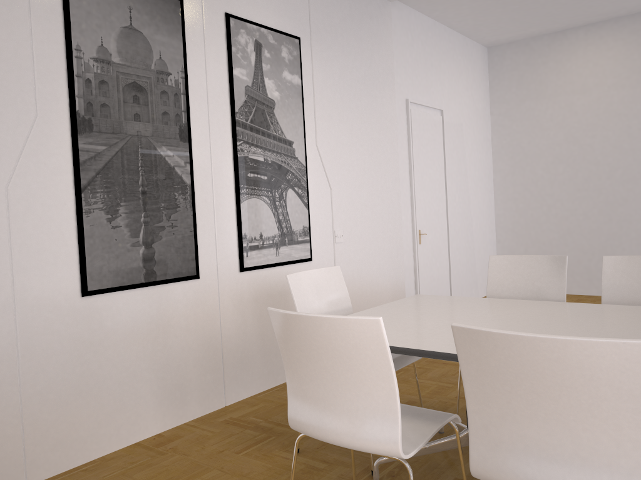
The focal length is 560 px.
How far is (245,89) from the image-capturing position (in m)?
3.89

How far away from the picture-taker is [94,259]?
298 centimetres

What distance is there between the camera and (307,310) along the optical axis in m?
2.99

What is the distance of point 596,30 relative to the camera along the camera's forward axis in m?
7.06

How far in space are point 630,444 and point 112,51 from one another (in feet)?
9.84

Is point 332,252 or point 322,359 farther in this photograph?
point 332,252

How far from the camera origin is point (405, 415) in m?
2.07

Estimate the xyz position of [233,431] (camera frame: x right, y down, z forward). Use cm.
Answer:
(-51, 119, 326)

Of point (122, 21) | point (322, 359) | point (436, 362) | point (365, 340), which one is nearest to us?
point (365, 340)

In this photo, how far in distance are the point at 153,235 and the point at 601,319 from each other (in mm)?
2399

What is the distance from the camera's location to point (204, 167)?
3.61 m

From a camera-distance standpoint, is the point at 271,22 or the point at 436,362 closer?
the point at 271,22

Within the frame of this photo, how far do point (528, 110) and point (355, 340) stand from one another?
267 inches

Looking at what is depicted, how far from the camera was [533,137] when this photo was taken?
7.61 meters

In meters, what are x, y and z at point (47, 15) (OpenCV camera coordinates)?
(-1.39, -1.09, 2.83)

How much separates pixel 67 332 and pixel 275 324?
1479 mm

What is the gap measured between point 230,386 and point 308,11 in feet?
9.74

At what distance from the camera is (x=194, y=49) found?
141 inches

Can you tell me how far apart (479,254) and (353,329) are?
6.16m

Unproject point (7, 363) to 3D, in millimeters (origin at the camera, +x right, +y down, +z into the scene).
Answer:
(-1487, 643, 2640)

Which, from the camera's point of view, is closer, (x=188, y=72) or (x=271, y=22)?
(x=188, y=72)

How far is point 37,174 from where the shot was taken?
277cm

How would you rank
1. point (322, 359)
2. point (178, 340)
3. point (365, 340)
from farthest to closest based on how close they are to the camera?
1. point (178, 340)
2. point (322, 359)
3. point (365, 340)
